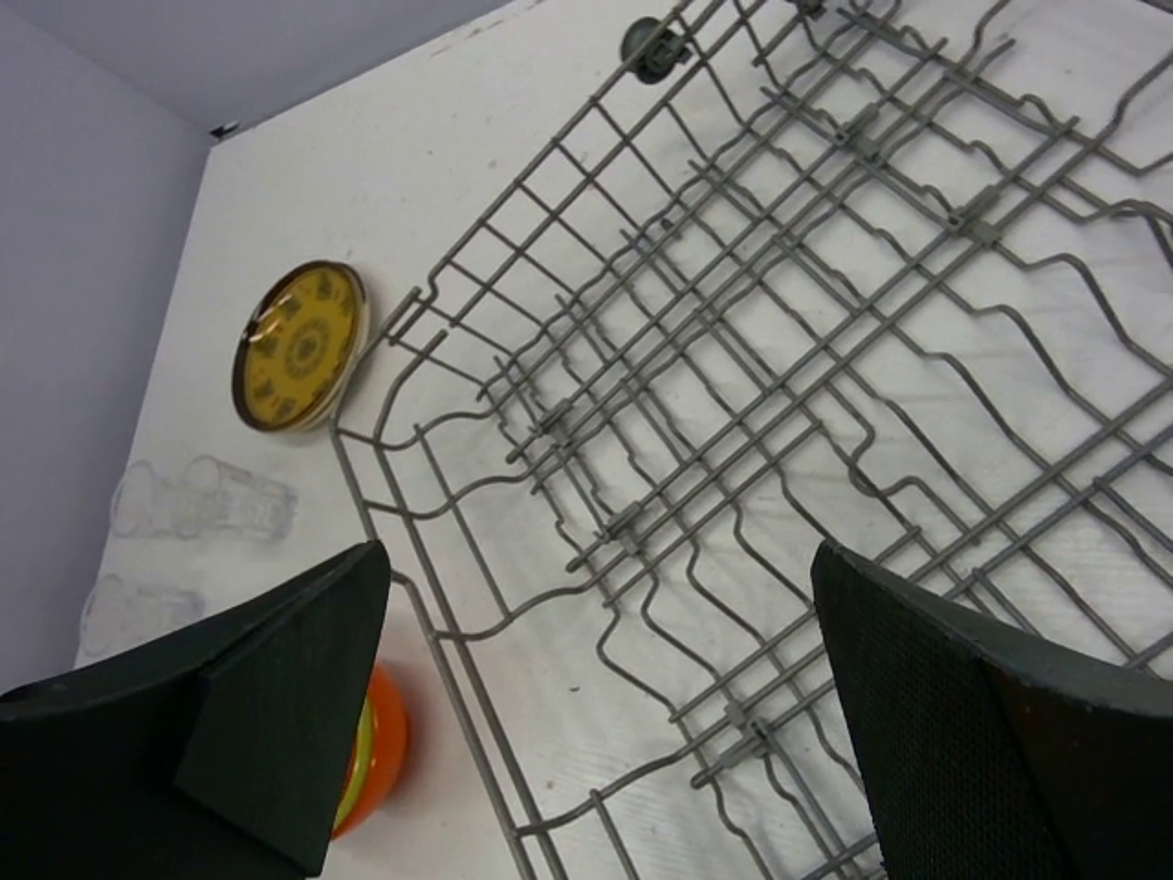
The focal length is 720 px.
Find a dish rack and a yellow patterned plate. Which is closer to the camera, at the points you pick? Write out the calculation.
Dish rack: pixel (845, 292), depth ~ 36.8 cm
Yellow patterned plate: pixel (303, 338), depth ~ 60.0 cm
Compare the depths: 36.8 < 60.0
Answer: dish rack
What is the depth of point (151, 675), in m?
0.076
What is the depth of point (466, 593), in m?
0.455
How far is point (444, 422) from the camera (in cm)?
50.7
